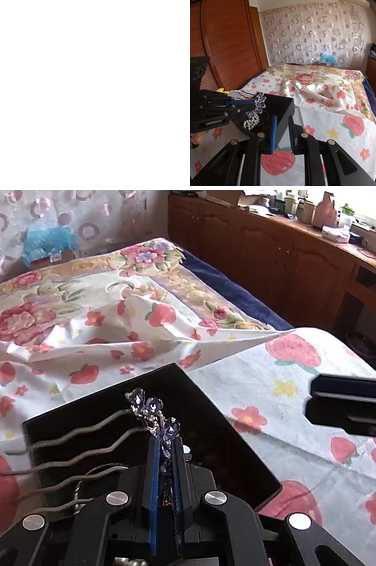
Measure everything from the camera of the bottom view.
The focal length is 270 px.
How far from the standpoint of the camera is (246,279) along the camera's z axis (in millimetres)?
1570

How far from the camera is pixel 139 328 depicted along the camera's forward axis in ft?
2.370

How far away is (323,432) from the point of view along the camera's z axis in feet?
0.811

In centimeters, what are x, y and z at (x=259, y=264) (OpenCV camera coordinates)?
(42.8, -66.3, 144.4)

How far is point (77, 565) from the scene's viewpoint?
0.158 ft

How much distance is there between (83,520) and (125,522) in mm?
13

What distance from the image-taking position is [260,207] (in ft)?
4.475

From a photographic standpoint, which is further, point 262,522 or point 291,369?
point 291,369

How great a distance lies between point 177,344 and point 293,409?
410 mm

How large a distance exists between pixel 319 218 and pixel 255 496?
162.0 centimetres

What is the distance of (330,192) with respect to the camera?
107.6 centimetres

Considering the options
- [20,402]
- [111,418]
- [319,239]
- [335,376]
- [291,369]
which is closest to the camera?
[335,376]

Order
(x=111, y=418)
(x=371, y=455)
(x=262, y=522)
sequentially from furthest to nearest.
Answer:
(x=371, y=455) > (x=111, y=418) > (x=262, y=522)

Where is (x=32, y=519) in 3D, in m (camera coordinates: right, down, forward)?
(-0.044, 0.041, 0.060)

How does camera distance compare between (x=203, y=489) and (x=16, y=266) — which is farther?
(x=16, y=266)

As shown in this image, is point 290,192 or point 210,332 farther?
point 290,192

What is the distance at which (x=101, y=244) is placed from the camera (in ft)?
5.683

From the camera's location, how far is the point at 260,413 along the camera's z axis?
10.22 inches

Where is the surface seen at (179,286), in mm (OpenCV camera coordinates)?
(-29, -357, 1015)

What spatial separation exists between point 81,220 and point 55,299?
3.480 feet

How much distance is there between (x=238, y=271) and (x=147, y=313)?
44.00 inches

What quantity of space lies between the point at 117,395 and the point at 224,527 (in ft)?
0.471

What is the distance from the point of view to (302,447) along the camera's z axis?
233 mm
